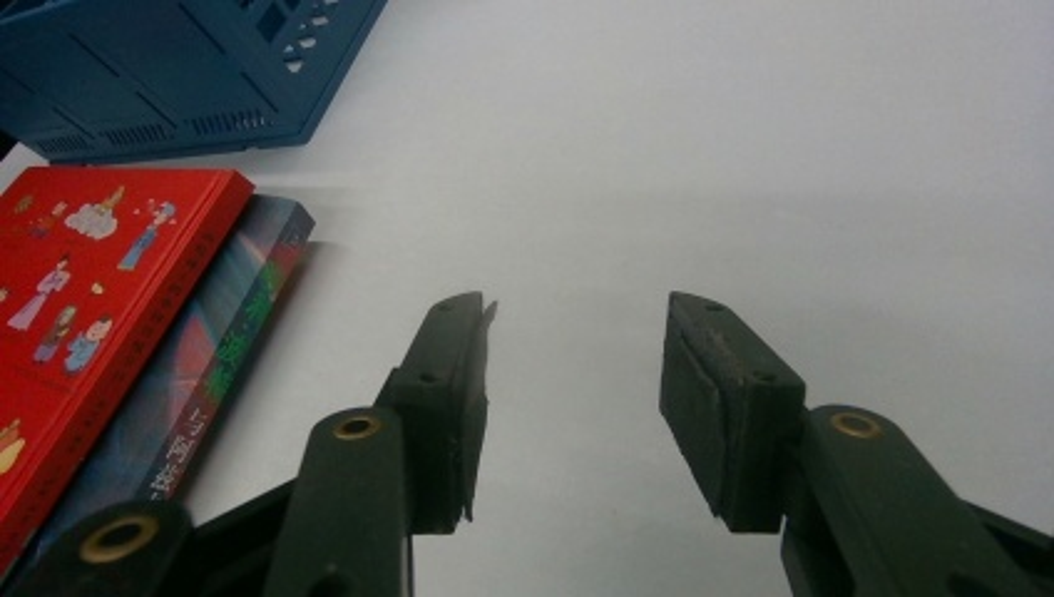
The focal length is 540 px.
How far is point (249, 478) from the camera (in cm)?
19.6
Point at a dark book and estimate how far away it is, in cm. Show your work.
Position in the image: (234, 337)
Edge pixels: (145, 371), (215, 415)
Span in pixels = √((215 − 145)² + (415 − 371)²) = 83 px
Actual span ≈ 3.0 cm
Distance = focal length × actual span ÷ span in pixels = 540 × 3.0 ÷ 83 = 19.5 cm
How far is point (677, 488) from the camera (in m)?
0.148
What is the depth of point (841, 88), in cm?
19.6
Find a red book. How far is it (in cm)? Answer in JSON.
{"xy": [88, 284], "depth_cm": 21.3}
